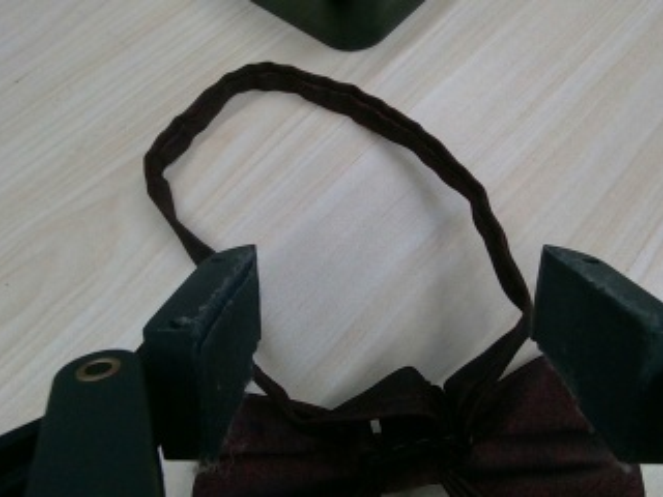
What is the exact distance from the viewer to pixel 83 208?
0.19m

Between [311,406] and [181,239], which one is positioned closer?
[311,406]

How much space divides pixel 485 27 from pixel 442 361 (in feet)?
0.50

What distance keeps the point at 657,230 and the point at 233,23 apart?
0.671ft

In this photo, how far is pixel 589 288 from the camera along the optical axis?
79 mm

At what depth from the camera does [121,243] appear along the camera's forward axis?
0.580 ft

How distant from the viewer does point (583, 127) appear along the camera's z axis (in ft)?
0.57

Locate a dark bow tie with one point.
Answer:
[417, 421]

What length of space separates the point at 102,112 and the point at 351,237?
12.8cm

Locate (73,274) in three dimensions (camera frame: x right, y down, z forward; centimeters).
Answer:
(-9.6, 1.0, 17.4)

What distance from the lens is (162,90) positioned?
0.21m

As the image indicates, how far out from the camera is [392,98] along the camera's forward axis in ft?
0.63

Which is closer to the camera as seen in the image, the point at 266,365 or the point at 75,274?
the point at 266,365

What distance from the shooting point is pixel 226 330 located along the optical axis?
0.274 feet

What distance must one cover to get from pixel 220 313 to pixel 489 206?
120mm

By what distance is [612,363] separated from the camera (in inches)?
2.85

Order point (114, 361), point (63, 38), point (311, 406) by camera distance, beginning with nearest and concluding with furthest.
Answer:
point (114, 361) < point (311, 406) < point (63, 38)

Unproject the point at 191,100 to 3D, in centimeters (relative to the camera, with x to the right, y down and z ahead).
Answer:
(-6.1, -6.5, 20.2)
